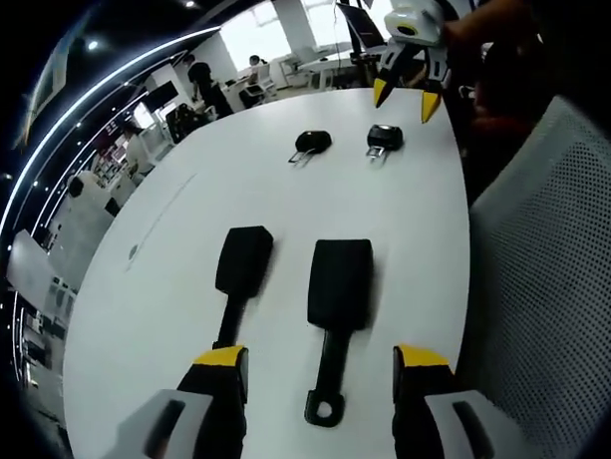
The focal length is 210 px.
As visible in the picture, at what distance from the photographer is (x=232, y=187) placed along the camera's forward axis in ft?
1.16

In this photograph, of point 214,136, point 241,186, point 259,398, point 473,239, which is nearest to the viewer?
point 259,398

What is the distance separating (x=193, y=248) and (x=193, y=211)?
100 millimetres

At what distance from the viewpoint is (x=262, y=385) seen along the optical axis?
0.483 ft

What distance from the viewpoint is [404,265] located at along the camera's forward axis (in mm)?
179

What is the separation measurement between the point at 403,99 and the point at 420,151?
267 mm

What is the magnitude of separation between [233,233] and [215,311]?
9.0 centimetres

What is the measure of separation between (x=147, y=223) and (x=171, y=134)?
238.7cm

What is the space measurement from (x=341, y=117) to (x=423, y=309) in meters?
0.41

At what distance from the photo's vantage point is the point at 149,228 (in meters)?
0.40

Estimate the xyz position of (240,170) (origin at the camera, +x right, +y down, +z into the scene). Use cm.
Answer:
(-12.5, -11.5, 38.4)

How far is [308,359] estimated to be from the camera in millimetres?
153

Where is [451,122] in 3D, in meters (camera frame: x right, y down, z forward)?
(0.290, -0.227, 0.316)

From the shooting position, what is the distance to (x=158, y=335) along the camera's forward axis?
0.21 metres

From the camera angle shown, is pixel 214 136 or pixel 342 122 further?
pixel 214 136

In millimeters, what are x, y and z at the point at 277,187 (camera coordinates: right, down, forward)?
(-42, -63, 308)

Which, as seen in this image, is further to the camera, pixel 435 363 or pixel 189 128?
pixel 189 128

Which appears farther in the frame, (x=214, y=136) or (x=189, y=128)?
(x=189, y=128)

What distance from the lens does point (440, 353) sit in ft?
0.40

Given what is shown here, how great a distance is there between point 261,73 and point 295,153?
4182mm

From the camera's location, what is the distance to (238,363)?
0.08 metres

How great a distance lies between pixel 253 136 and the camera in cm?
48.0

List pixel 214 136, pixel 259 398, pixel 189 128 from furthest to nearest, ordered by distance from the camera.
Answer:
pixel 189 128 → pixel 214 136 → pixel 259 398
